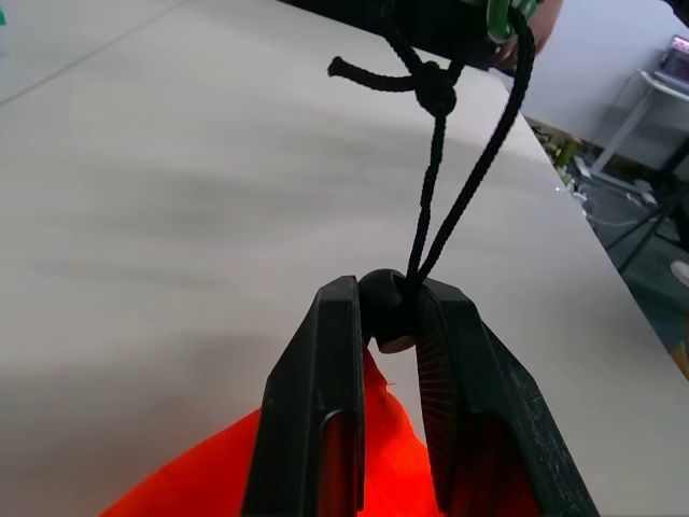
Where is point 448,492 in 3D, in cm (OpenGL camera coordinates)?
(1.7, -3.8, -6.9)

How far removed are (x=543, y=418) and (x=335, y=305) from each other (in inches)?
1.54

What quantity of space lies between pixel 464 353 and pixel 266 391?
0.106 ft

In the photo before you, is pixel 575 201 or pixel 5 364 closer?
pixel 5 364

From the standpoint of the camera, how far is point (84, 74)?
260 mm

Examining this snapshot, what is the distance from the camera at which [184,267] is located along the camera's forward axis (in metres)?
0.172

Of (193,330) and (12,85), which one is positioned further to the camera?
(12,85)

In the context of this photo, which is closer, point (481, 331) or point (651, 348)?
point (481, 331)

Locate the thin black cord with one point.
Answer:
(431, 193)

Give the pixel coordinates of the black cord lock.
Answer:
(379, 297)

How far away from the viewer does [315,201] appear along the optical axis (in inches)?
9.15

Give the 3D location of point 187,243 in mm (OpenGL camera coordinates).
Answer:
(-68, 7, -182)

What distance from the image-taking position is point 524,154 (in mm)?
393

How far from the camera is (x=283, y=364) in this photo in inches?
2.79

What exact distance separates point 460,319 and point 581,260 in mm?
246

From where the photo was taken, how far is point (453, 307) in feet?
0.258

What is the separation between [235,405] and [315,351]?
0.263ft

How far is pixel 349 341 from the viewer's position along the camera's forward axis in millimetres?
71

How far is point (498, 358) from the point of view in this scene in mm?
70
